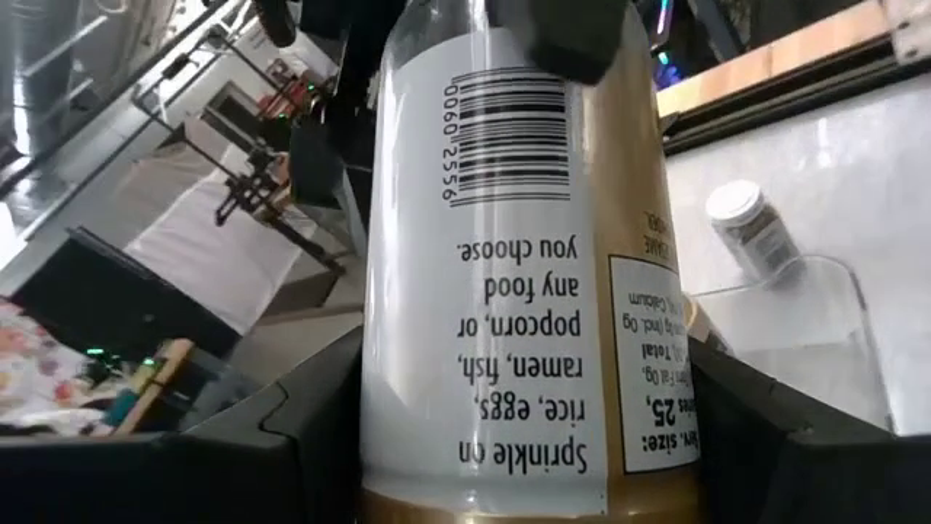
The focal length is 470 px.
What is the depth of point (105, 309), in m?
3.964
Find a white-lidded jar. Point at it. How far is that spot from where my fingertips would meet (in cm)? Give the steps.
Where the fingertips would meet: pixel (512, 348), depth ≈ 11.0 cm
White-lidded jar: pixel (748, 224), depth ≈ 41.3 cm
Ahead = object depth − fingertip depth = 41.3 − 11.0 = 30.3 cm
Right of the fingertips ≈ 23.7 cm
Down from the fingertips ≈ -5.6 cm
Total distance = √(ahead² + right² + down²) = √(30.3² + 23.7² + (-5.6)²) = 38.9 cm
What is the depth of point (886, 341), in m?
0.369
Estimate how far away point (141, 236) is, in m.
4.167
